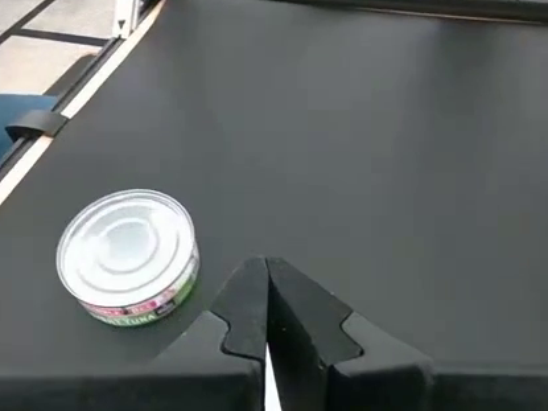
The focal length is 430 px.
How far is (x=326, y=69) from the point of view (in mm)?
419

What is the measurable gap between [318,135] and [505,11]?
0.255 m

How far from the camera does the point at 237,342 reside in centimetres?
6.3

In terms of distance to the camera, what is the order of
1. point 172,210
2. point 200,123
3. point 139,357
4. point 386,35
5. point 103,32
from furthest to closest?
point 103,32 > point 386,35 > point 200,123 > point 172,210 > point 139,357

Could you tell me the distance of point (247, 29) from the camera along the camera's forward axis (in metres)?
0.468

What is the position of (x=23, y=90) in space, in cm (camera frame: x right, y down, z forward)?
(-112.1, -51.4, 178.0)

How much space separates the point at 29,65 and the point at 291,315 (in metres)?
2.269

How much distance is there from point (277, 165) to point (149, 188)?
10.2 centimetres

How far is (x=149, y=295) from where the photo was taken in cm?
23.4

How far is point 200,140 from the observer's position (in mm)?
360

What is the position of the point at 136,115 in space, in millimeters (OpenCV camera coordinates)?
(-128, -83, 382)

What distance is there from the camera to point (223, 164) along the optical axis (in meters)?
0.342

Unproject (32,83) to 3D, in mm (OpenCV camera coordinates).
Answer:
(-1092, -550, 1806)

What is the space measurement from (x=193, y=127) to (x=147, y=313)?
182 mm

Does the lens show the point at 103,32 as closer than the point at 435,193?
No

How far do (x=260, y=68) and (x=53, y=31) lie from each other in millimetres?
2166

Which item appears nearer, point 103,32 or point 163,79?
point 163,79

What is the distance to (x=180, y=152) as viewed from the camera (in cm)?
35.1

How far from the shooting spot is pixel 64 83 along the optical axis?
1793mm

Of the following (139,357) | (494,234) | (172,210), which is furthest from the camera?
(494,234)

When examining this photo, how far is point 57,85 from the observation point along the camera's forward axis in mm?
1787

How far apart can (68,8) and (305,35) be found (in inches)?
91.78

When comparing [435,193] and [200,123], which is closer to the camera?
[435,193]
